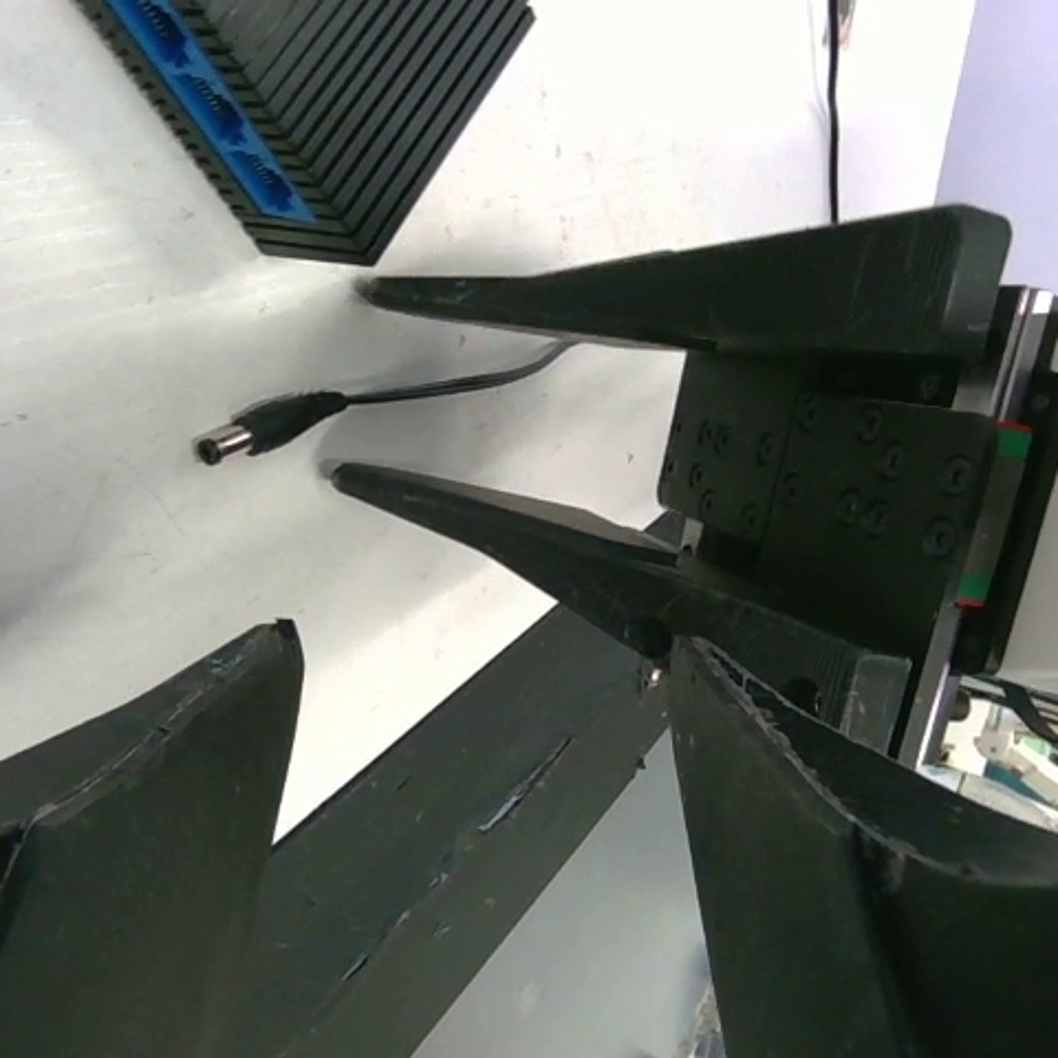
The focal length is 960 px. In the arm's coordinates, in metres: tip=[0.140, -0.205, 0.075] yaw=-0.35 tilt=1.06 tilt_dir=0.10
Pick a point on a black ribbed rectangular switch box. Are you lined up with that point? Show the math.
Black ribbed rectangular switch box: pixel (314, 93)
Where the gripper would land if lowered vertically: (181, 536)
Gap right in the picture ≈ 0.018 m
Gap up in the picture ≈ 0.077 m
Picture right, in the arm's axes = (cos(yaw), sin(yaw)) = (cos(-0.35), sin(-0.35)) = (0.939, -0.343)
Picture up, in the arm's axes = (-sin(yaw), cos(yaw)) = (0.343, 0.939)
Move = gap right * picture right + gap up * picture up = 0.018 * (0.939, -0.343) + 0.077 * (0.343, 0.939) = (0.043, 0.066) m
Target = tip + move = (0.140, -0.205) + (0.043, 0.066) = (0.183, -0.139) m
Length of the move = sqrt(0.043^2 + 0.066^2) = 0.079 m
Lined up (within 0.02 m)? 0.079 >= 0.02, so no
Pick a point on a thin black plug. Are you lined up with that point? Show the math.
Thin black plug: pixel (274, 419)
Where the gripper would land if lowered vertically: (181, 536)
Gap right in the picture ≈ 0.023 m
Gap up in the picture ≈ 0.017 m
Picture right, in the arm's axes = (cos(yaw), sin(yaw)) = (cos(-0.35), sin(-0.35)) = (0.939, -0.343)
Picture up, in the arm's axes = (-sin(yaw), cos(yaw)) = (0.343, 0.939)
Move = gap right * picture right + gap up * picture up = 0.023 * (0.939, -0.343) + 0.017 * (0.343, 0.939) = (0.027, 0.008) m
Target = tip + move = (0.140, -0.205) + (0.027, 0.008) = (0.167, -0.197) m
Length of the move = sqrt(0.027^2 + 0.008^2) = 0.028 m
Lined up (within 0.02 m)? 0.028 >= 0.02, so no
